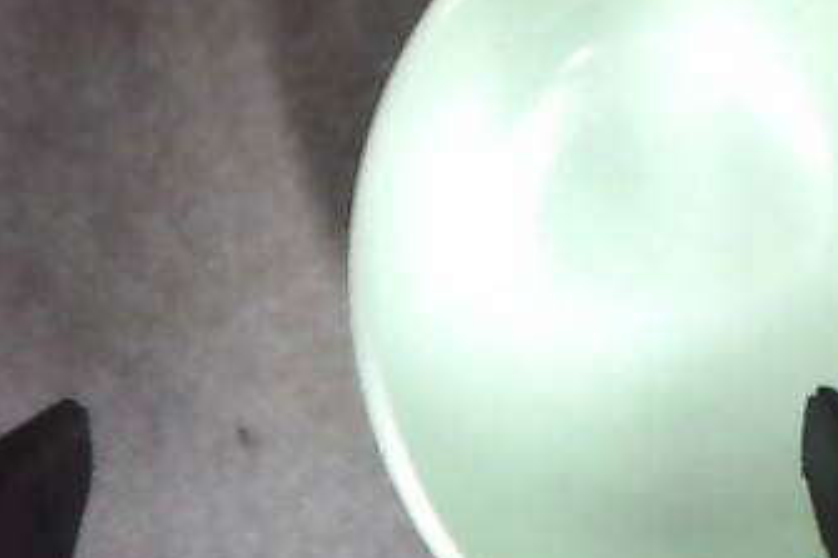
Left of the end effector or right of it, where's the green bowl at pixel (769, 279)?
From the hand's current position, the green bowl at pixel (769, 279) is to the right.
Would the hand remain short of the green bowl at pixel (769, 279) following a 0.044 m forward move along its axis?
yes
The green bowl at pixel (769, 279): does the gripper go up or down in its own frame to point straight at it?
In the end effector's frame, pointing straight at the green bowl at pixel (769, 279) requires the gripper to move down.
